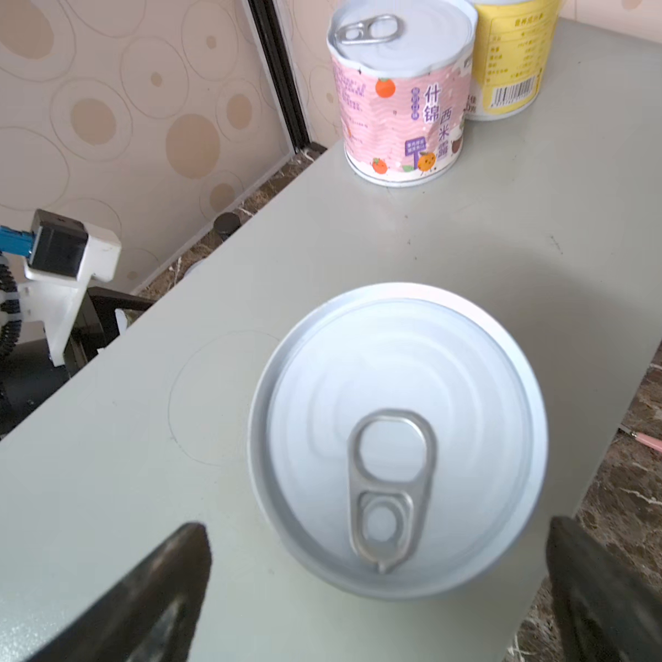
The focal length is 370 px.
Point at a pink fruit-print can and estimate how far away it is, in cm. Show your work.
Pixel: (401, 97)
Endpoints: (337, 92), (469, 92)
Size in the image = 469 - 337 = 132 px
Real size: about 6.7 cm
Distance = focal length * real size / size in the image = 370 * 6.7 / 132 = 18.8 cm
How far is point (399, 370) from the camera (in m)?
0.10
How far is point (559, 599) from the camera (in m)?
0.09
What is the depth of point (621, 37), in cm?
26.7
